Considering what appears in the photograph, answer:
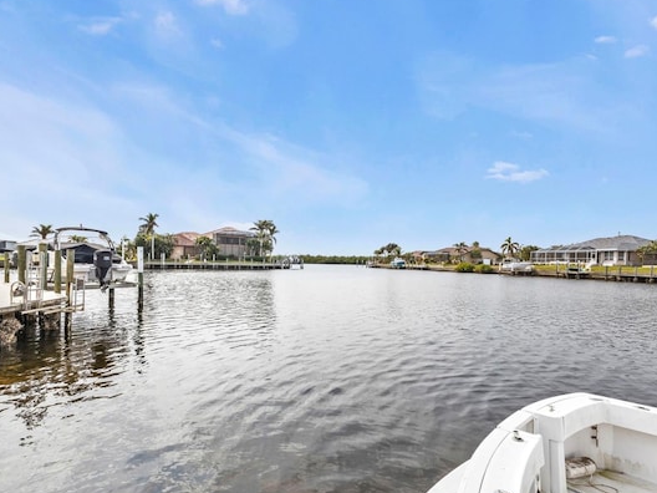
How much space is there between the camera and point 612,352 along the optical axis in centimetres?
1535

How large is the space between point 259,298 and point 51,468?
2538 centimetres

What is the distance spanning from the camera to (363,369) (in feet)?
39.2

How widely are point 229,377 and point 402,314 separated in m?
15.0

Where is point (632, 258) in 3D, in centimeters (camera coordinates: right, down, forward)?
(5817, 230, 8212)

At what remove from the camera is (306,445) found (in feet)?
23.0

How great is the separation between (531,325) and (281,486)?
18.8m

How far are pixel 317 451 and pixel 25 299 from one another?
12.1 meters

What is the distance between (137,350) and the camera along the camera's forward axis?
13.2m

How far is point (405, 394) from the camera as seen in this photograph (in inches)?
391

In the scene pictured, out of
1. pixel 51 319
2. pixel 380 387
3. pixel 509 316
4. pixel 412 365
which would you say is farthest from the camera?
pixel 509 316

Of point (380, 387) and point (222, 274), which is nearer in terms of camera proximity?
point (380, 387)

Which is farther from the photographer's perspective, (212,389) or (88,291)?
(88,291)

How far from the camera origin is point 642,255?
267 feet

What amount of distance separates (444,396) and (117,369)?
28.4 feet

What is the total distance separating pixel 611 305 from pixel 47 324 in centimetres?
3491

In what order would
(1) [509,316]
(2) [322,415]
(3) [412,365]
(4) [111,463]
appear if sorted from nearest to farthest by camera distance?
(4) [111,463] < (2) [322,415] < (3) [412,365] < (1) [509,316]

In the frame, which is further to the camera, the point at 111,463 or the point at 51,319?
the point at 51,319

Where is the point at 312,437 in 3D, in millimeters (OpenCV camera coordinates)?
(-293, 3420, 7322)

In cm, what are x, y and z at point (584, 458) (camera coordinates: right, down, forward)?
(290, 242, 484)

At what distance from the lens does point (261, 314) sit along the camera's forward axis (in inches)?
884

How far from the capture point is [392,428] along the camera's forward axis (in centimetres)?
788

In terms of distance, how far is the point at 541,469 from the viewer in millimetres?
4345
